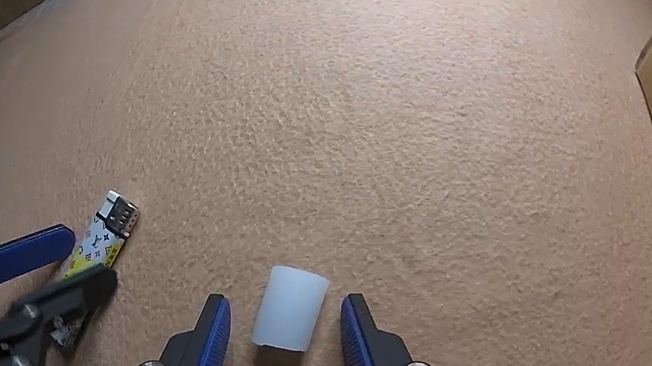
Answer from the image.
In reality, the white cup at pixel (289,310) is 2 cm wide.
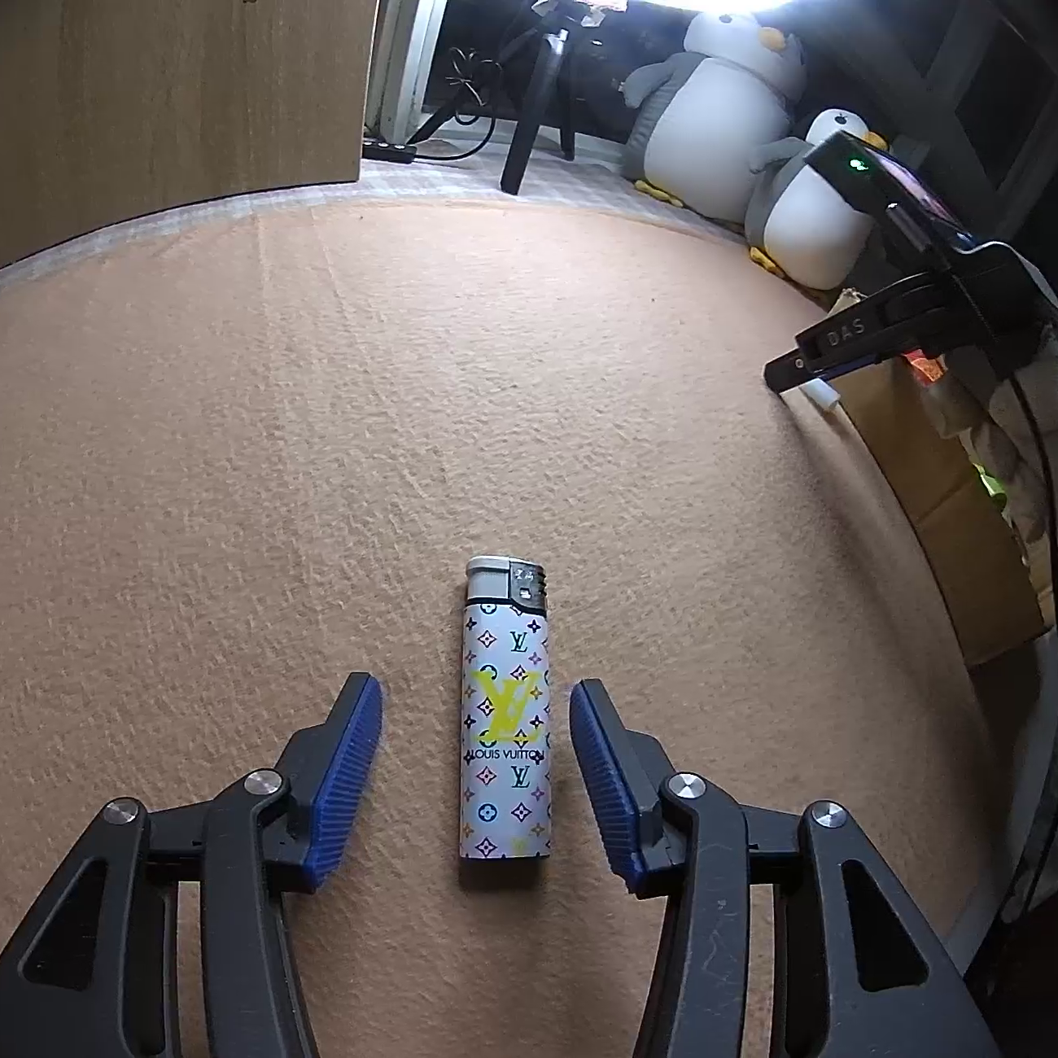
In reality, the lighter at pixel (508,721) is 2 cm wide.
